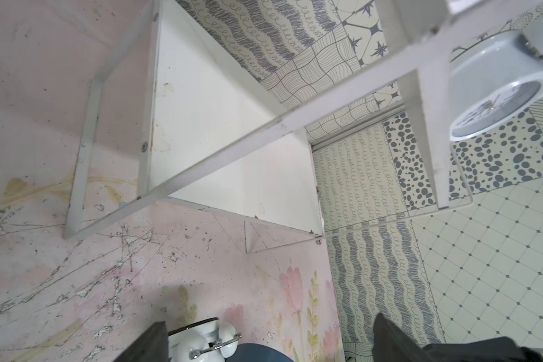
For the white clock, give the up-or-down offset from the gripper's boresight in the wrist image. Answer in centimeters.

Up by 9.0 cm.

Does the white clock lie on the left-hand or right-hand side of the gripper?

Right.

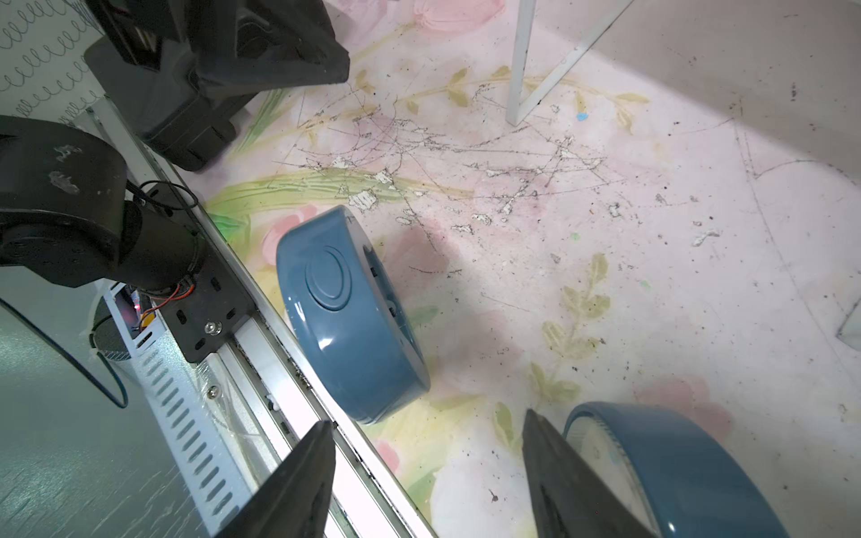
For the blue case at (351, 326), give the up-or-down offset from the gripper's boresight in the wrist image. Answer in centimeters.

Up by 0.4 cm.

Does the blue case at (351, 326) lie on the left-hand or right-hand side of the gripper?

Left.

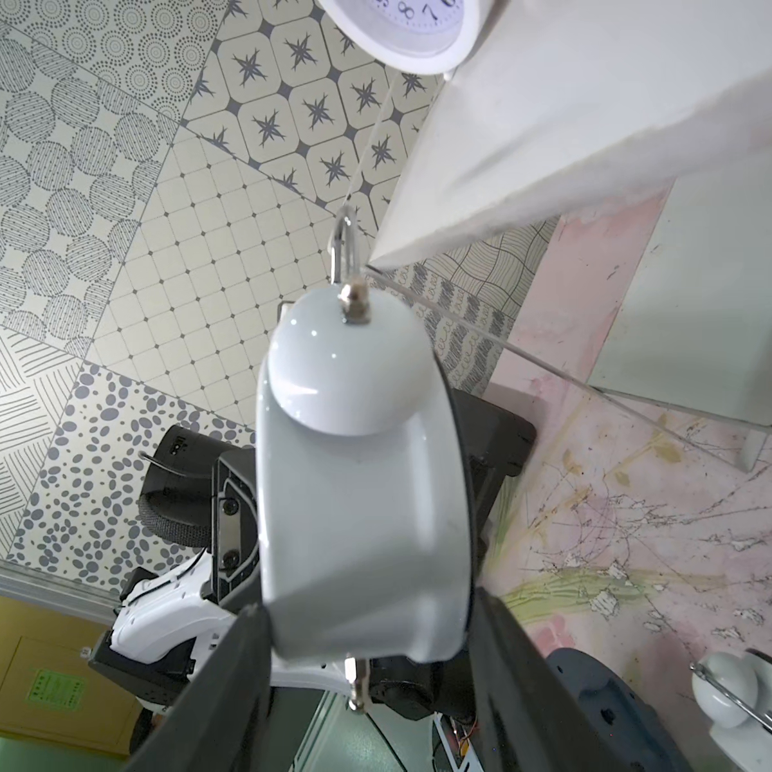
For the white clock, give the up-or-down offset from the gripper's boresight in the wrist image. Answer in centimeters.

Up by 13.1 cm.

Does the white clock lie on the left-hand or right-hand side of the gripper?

Right.

